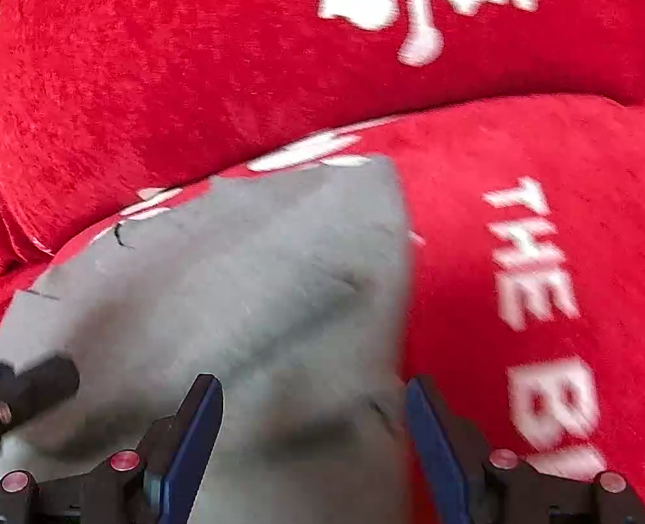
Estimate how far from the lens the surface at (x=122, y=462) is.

It's roughly 0.070m from the lens.

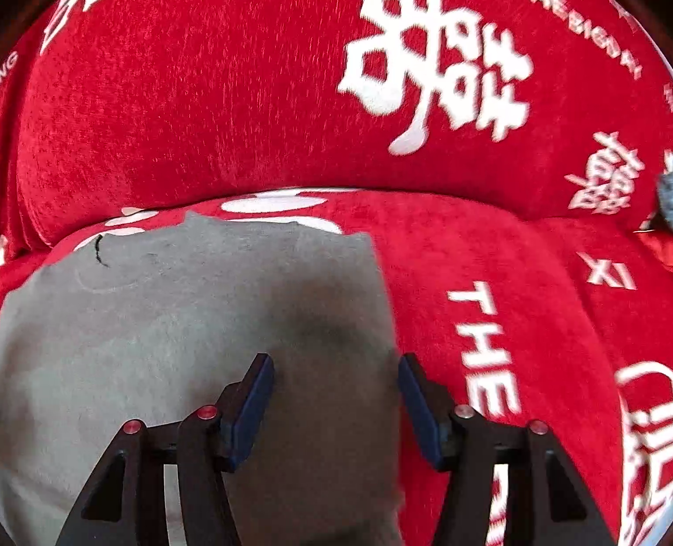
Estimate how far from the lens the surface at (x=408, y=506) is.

It's roughly 0.084m from the lens.

